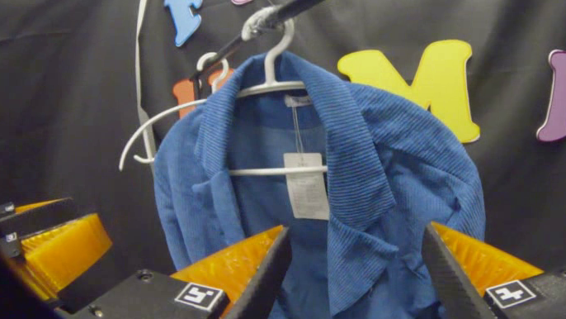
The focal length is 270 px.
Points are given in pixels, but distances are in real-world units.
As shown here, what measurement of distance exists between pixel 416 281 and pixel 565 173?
2.150 ft

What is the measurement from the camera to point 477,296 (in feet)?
0.207

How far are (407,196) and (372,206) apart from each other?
0.145 feet

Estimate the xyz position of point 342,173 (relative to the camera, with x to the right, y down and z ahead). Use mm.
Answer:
(47, 14, 207)

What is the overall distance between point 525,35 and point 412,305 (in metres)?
0.717

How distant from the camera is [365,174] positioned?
0.677ft

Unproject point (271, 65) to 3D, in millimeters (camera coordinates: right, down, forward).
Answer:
(-15, -99, 235)

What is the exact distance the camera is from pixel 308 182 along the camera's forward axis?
263 mm

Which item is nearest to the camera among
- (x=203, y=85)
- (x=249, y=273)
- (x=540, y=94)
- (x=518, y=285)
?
(x=518, y=285)

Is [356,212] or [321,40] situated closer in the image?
[356,212]

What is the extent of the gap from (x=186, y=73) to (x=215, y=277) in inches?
35.15

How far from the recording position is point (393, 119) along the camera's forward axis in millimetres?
208

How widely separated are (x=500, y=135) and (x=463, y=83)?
181 mm

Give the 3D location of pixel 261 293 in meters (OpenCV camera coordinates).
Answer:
(-0.014, 0.066, 0.101)

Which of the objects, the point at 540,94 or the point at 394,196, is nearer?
the point at 394,196

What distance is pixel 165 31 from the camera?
2.793ft

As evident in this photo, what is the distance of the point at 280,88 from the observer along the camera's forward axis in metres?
0.238

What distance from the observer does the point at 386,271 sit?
22.4cm

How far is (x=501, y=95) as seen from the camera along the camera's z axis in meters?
0.449

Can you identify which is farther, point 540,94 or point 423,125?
point 540,94

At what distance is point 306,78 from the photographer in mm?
216

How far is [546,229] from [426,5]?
84.8 cm

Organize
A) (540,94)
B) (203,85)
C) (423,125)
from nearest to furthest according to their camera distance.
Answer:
(423,125), (540,94), (203,85)
